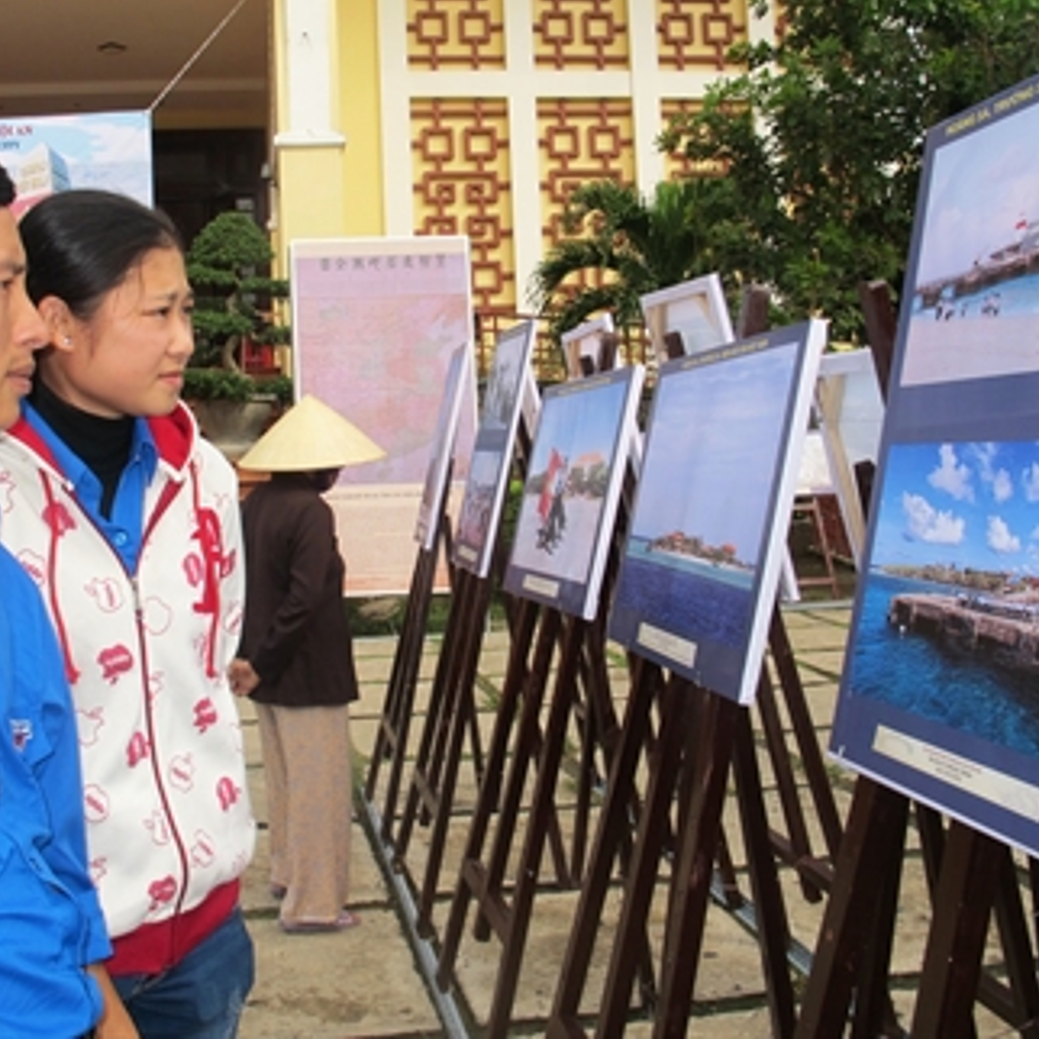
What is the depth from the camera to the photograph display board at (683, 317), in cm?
352.7
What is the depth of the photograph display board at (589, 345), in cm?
431.2
